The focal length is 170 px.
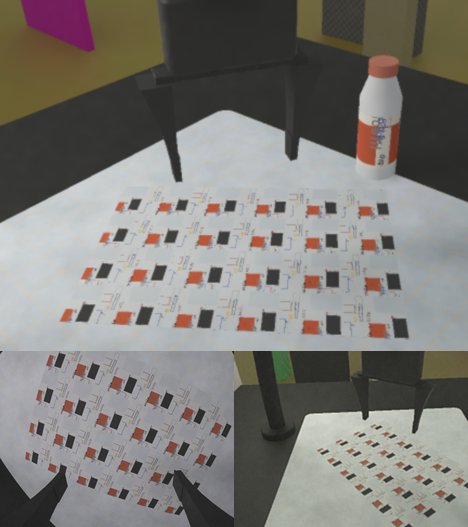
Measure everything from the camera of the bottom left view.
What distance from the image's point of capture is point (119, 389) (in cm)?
22.0

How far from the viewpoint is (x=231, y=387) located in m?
0.20

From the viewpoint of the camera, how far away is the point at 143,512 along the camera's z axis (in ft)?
0.91

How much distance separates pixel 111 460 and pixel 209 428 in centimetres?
15.6

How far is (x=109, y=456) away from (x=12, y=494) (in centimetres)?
23.7

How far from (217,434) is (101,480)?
7.77 inches

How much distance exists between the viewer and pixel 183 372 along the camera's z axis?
20.5cm

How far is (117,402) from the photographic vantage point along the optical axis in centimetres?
22.6

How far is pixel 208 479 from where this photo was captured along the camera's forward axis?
24.9 cm

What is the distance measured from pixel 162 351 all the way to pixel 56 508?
1.058 ft

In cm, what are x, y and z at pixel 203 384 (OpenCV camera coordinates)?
(12.2, -7.8, 20.6)

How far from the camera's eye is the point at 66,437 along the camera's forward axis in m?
0.25

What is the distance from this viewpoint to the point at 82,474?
0.26m

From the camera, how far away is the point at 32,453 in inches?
10.35

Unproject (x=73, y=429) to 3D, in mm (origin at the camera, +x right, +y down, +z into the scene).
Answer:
(-65, -14, 243)

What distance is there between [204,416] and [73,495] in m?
0.25

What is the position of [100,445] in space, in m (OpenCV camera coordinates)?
(-0.025, 0.009, 0.247)
